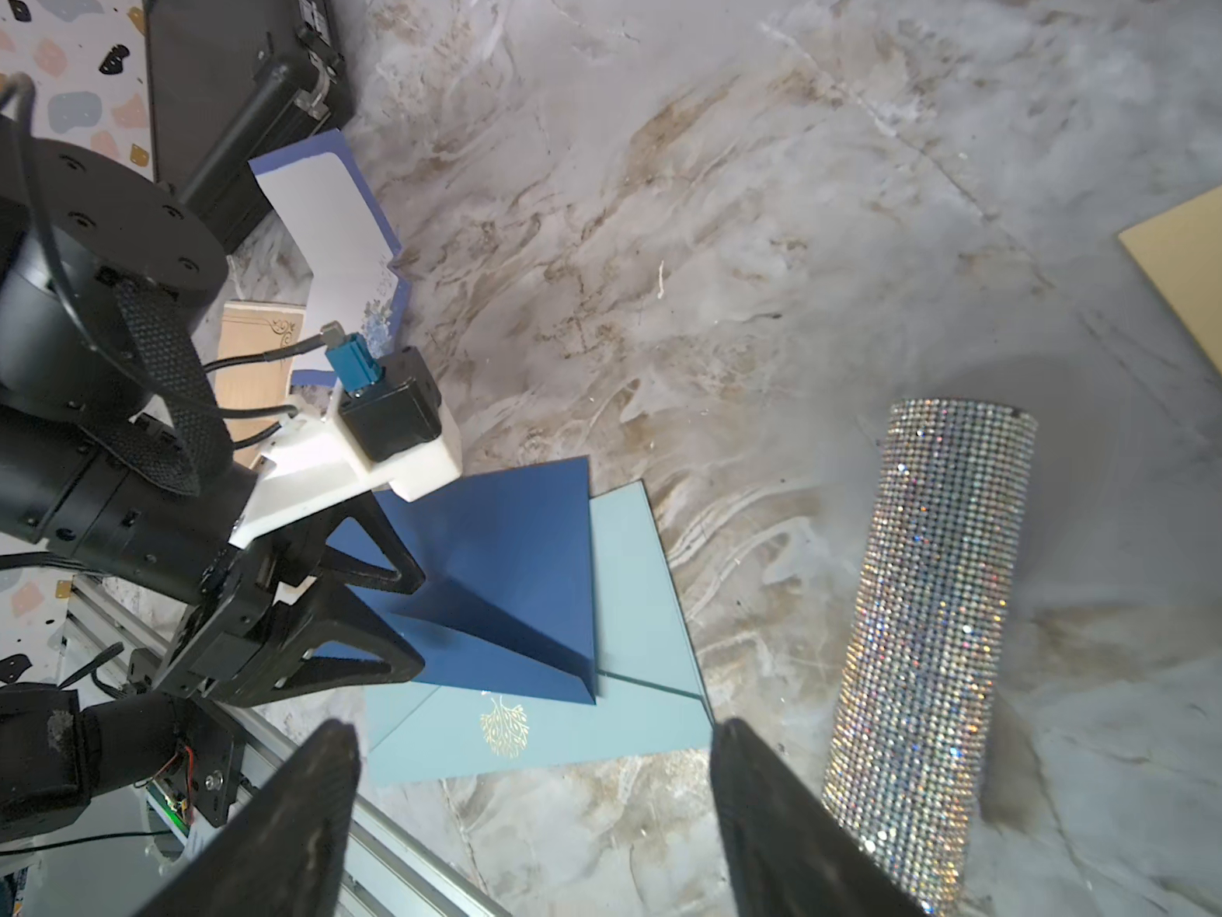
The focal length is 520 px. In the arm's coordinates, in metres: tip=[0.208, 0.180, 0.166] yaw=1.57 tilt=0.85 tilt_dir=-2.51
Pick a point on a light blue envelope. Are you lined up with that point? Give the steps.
Light blue envelope: pixel (529, 736)
Where the gripper would land if lowered vertically: (744, 638)
Gap right in the image: about -0.110 m
Gap up in the image: about -0.054 m
Image right, in the arm's axes = (cos(yaw), sin(yaw)) = (cos(1.57), sin(1.57)) = (0.001, 1.000)
Image up, in the arm's axes = (-sin(yaw), cos(yaw)) = (-1.000, 0.001)
Move = gap right * image right + gap up * image up = -0.110 * (0.001, 1.000) + (-0.054) * (-1.000, 0.001) = (0.054, -0.110) m
Target = tip + move = (0.208, 0.180) + (0.054, -0.110) = (0.262, 0.070) m
Distance to move = sqrt(0.054^2 + (-0.110)^2) = 0.123 m
Lined up (within 0.02 m)? 0.123 >= 0.02, so no
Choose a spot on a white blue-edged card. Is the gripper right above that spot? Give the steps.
White blue-edged card: pixel (335, 219)
Where the gripper would land if lowered vertically: (744, 638)
Gap right in the image: about -0.246 m
Gap up in the image: about 0.246 m
Image right, in the arm's axes = (cos(yaw), sin(yaw)) = (cos(1.57), sin(1.57)) = (0.001, 1.000)
Image up, in the arm's axes = (-sin(yaw), cos(yaw)) = (-1.000, 0.001)
Move = gap right * image right + gap up * image up = -0.246 * (0.001, 1.000) + 0.246 * (-1.000, 0.001) = (-0.246, -0.246) m
Target = tip + move = (0.208, 0.180) + (-0.246, -0.246) = (-0.038, -0.066) m
Distance to move = sqrt((-0.246)^2 + (-0.246)^2) = 0.348 m
Lined up (within 0.02 m)? 0.348 >= 0.02, so no
